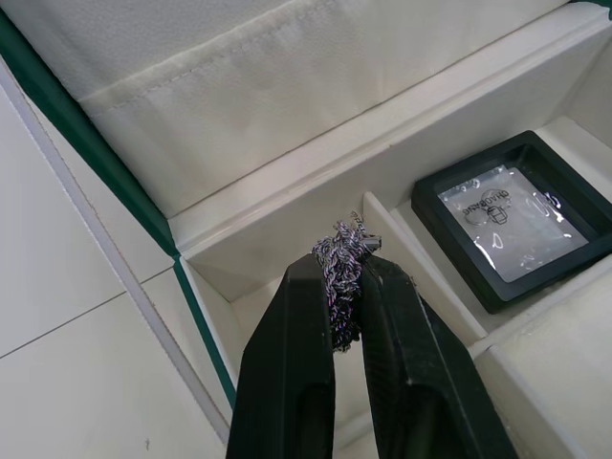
- Estimate the distance between the camera and the display case seen at x=499, y=219. [m] Roughly is fine.
- 0.18 m.
- Estimate the distance between the camera and pixel x=206, y=287. [m] Roughly is fine.
- 0.15 m.
- Estimate the distance between the camera and pixel x=503, y=255. [m] Roughly is fine.
- 0.17 m.
- Estimate the distance between the camera and pixel x=481, y=313. [m] Roughly is fine.
- 0.17 m.
- Estimate the distance between the camera and pixel x=418, y=139. [m] Roughly is fine.
- 0.16 m.
- Estimate the distance between the camera and pixel x=328, y=281. [m] Roughly is fine.
- 0.09 m.
